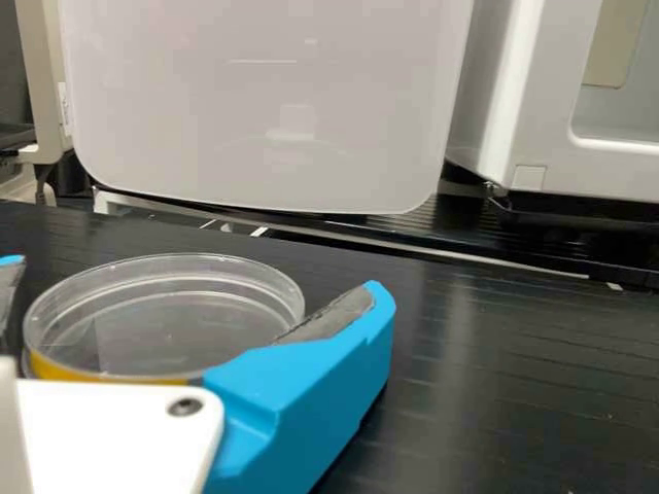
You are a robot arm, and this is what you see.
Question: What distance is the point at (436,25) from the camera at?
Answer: 0.294 m

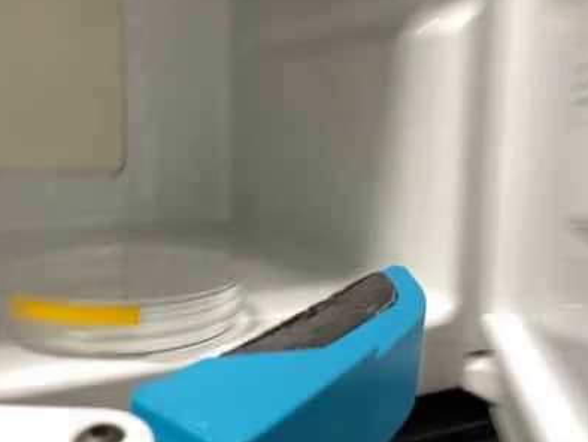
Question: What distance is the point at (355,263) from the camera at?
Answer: 0.362 m

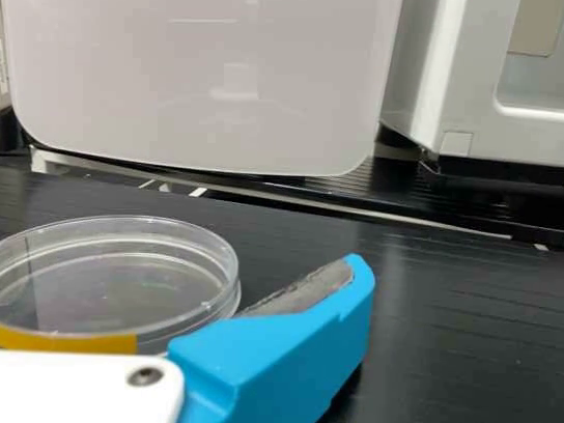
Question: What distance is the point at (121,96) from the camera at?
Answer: 0.358 m

